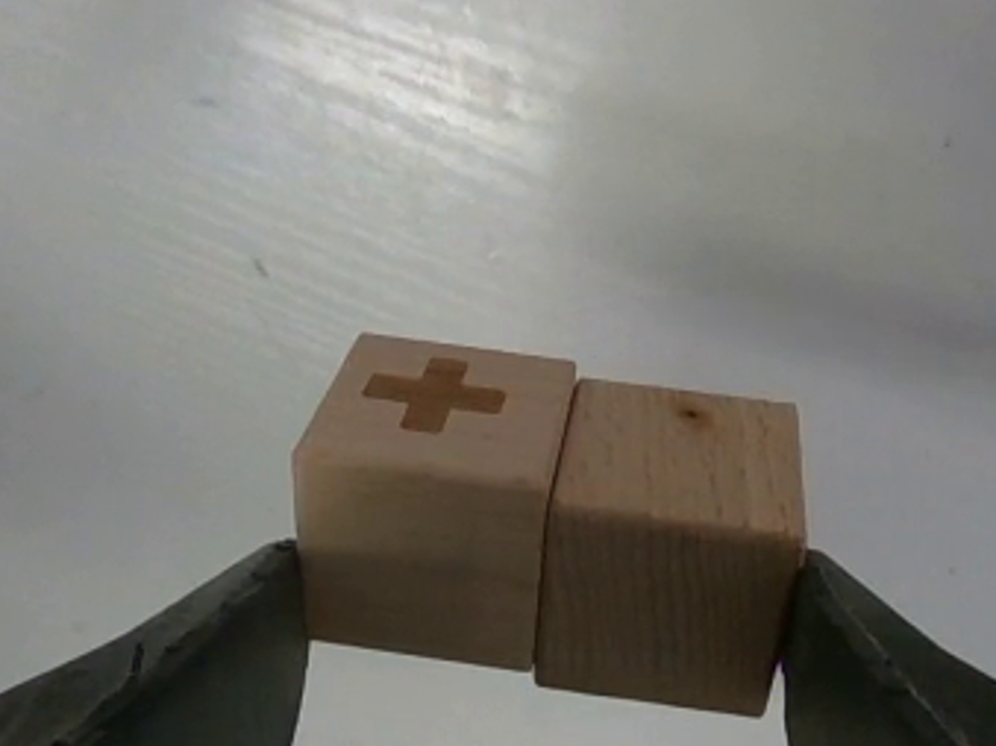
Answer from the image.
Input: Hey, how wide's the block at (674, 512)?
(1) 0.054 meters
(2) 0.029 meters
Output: 2
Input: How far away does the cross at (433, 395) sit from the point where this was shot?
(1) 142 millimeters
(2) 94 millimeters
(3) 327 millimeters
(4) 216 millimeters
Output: 1
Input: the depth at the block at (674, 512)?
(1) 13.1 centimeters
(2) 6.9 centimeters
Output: 1
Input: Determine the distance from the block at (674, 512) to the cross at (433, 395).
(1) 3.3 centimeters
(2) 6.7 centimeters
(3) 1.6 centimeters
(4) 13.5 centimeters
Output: 1
